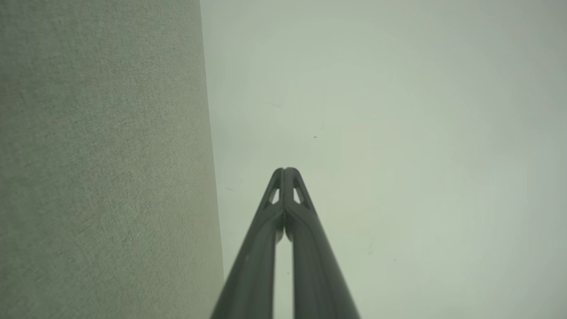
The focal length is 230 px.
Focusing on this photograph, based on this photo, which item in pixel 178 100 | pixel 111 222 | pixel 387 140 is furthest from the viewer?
pixel 387 140

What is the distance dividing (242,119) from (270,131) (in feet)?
0.26

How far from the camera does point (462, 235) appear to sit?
67.3 centimetres

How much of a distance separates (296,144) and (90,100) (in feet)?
1.60

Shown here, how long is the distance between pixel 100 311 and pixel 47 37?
0.608 feet

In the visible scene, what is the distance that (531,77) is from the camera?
1.561 feet

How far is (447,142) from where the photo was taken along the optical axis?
0.56 meters

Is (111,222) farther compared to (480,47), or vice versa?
(480,47)

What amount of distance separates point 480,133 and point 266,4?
0.58m

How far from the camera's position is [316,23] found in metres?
0.47

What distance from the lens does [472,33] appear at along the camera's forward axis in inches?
17.69

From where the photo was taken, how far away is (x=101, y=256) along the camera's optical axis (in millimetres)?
158

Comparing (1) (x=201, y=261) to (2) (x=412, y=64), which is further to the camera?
(2) (x=412, y=64)

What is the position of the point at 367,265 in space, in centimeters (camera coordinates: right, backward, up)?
(26.9, -74.0, -34.1)

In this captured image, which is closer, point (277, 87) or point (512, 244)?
point (277, 87)

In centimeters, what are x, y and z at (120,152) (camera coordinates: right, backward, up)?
(-12.0, -16.3, 0.5)

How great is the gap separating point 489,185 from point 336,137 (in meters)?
0.43

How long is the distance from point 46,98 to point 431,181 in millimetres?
726

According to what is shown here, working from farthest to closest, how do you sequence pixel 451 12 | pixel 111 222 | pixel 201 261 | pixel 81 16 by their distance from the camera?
pixel 451 12 → pixel 201 261 → pixel 111 222 → pixel 81 16

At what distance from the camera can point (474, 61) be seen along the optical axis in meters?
0.47

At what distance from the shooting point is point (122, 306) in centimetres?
18.3

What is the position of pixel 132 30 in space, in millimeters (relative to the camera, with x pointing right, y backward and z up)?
(-114, -160, 96)

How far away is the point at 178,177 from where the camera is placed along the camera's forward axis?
24.9 cm
